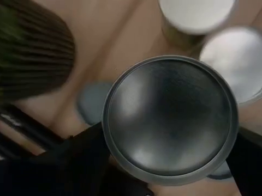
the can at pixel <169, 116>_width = 6.8 cm
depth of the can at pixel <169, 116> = 8.9 cm
